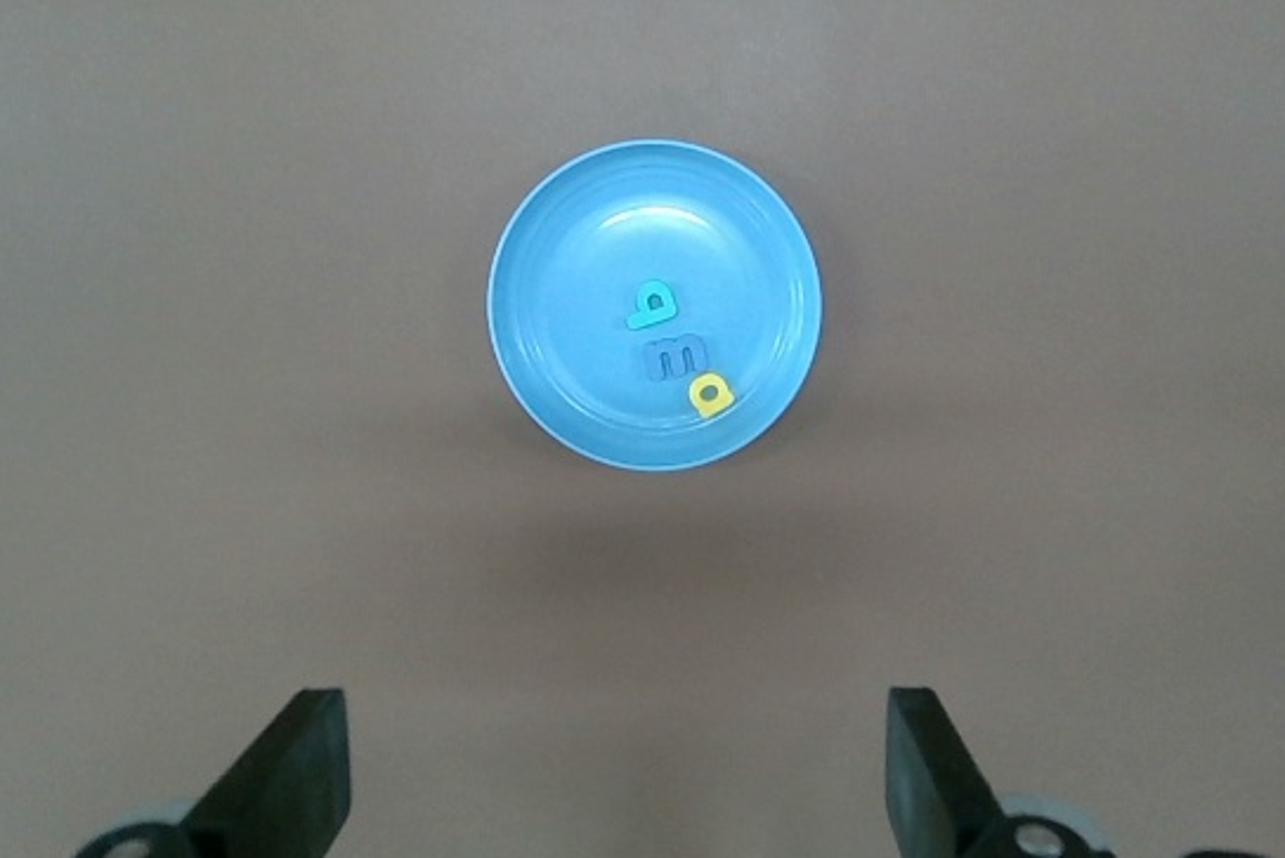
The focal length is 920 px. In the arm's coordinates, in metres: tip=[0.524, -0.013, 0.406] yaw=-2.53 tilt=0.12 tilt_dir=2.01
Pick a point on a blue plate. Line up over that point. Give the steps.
Blue plate: pixel (653, 291)
Spot straight below the gripper: (674, 330)
Error right in the image ≈ -0.013 m
Error up in the image ≈ 0.025 m
Image right, in the arm's axes = (cos(yaw), sin(yaw)) = (cos(-2.53), sin(-2.53)) = (-0.819, -0.574)
Image up, in the arm's axes = (-sin(yaw), cos(yaw)) = (0.574, -0.819)
Move = error right × image right + error up × image up = -0.013 × (-0.819, -0.574) + 0.025 × (0.574, -0.819) = (0.025, -0.013) m
New position = tip + move = (0.524, -0.013) + (0.025, -0.013) = (0.549, -0.026) m
Distance to move = √(0.025² + (-0.013)²) = 0.028 m
Lined up before moving (within 0.02 m)? 0.028 ≥ 0.02, so no
